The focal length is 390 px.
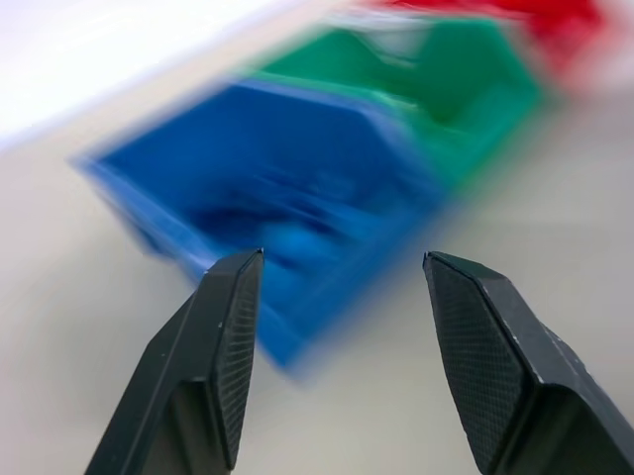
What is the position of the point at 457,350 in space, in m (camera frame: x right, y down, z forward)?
(0.030, 0.024, 0.083)

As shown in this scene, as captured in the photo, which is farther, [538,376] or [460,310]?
[460,310]

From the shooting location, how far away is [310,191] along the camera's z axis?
247 millimetres

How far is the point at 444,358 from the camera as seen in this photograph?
3.61 inches

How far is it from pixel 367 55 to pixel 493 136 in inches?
5.44

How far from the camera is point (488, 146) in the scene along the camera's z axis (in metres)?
0.230

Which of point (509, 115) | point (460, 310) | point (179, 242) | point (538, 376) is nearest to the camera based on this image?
point (538, 376)

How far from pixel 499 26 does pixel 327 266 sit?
0.207 meters

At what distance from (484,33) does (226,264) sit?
25.7 cm

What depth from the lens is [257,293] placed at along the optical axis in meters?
0.090

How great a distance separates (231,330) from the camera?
68 millimetres

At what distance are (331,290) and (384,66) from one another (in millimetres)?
229

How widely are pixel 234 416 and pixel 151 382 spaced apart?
0.058ft

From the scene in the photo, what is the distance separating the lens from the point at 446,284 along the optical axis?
0.089 m

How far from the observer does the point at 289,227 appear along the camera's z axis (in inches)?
8.99

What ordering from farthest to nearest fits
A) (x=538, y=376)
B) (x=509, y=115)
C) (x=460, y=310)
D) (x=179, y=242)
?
(x=509, y=115) → (x=179, y=242) → (x=460, y=310) → (x=538, y=376)

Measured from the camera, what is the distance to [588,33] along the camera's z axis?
11.58 inches

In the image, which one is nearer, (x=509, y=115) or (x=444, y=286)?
(x=444, y=286)

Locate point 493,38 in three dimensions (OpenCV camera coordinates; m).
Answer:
(0.115, -0.131, 0.252)

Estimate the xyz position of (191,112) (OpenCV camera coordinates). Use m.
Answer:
(-0.080, -0.081, 0.248)

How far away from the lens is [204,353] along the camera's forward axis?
0.201ft

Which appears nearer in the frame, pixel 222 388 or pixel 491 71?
pixel 222 388
